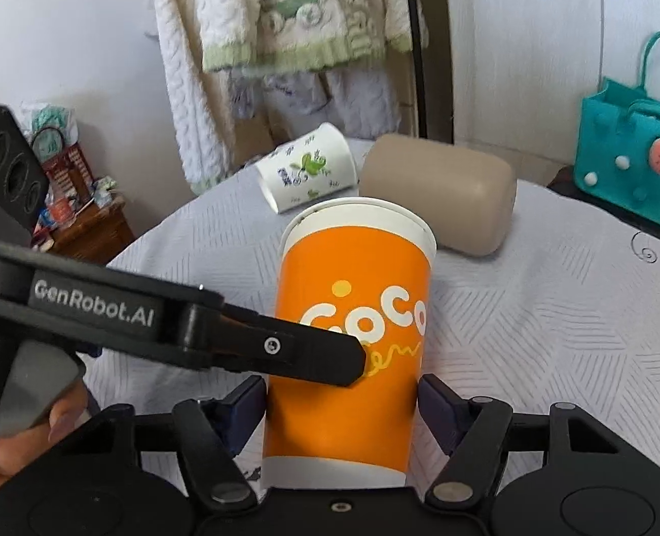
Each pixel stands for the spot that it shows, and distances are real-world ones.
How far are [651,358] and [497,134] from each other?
0.773m

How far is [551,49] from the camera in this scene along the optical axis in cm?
60.1

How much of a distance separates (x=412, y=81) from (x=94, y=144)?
43.59 inches

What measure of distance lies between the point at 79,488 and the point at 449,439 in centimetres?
9.3

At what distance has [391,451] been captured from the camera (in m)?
0.104

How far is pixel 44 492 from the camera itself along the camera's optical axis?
0.043 metres

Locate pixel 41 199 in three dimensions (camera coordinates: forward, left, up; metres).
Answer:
(0.147, 0.145, 0.038)

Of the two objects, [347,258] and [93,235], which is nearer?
[347,258]

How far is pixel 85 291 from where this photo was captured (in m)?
0.074

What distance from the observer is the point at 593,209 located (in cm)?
29.4

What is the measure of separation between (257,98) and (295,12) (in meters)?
0.892

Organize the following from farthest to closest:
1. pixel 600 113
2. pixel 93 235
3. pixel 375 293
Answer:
pixel 93 235, pixel 600 113, pixel 375 293

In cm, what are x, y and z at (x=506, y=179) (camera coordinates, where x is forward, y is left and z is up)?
(23.0, -11.8, 6.2)

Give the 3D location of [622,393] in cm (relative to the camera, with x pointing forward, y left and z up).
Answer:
(16.4, -17.3, -7.0)

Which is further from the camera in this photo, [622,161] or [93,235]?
[93,235]

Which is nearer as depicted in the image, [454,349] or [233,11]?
[454,349]

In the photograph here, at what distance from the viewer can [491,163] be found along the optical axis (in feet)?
0.775

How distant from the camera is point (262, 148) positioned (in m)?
1.446

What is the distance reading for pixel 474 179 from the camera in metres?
0.234

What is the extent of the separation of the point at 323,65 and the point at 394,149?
48.9cm

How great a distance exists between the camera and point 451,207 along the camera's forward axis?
9.55 inches

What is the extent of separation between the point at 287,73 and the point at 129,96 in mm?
868

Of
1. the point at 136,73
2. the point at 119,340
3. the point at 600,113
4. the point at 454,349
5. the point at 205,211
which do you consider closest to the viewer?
the point at 119,340
